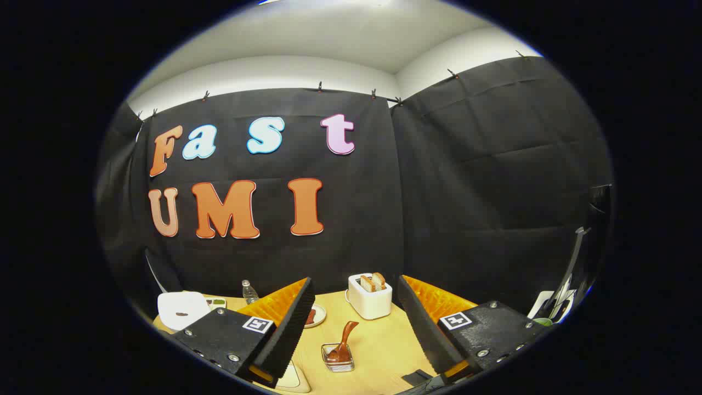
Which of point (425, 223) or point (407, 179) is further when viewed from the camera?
point (407, 179)

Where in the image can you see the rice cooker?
(181, 309)

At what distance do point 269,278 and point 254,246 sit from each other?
0.203 metres

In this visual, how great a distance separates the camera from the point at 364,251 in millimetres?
915

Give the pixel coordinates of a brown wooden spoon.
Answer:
(345, 334)

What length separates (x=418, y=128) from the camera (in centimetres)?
90.7

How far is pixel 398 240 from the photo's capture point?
985mm

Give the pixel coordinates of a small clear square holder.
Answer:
[337, 356]

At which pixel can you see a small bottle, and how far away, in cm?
(250, 292), 49.2 cm

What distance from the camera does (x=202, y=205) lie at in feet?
2.041

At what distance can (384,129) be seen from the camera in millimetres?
1007

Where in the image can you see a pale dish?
[290, 378]

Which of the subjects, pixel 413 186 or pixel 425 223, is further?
pixel 413 186

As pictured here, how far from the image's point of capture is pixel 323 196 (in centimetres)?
85.2

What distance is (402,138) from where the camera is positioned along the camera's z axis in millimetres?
1010

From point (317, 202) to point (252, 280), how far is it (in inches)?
22.75

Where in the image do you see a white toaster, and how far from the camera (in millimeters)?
(370, 295), 513 millimeters

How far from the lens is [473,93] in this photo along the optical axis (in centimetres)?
55.7

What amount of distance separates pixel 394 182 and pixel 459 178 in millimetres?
390

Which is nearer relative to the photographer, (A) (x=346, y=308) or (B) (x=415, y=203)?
(A) (x=346, y=308)

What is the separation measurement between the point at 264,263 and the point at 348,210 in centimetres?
52.5

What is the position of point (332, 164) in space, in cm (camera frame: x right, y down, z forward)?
(-10.3, -21.5, 87.4)

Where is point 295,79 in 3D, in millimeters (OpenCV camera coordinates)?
(-458, -1116, 1034)
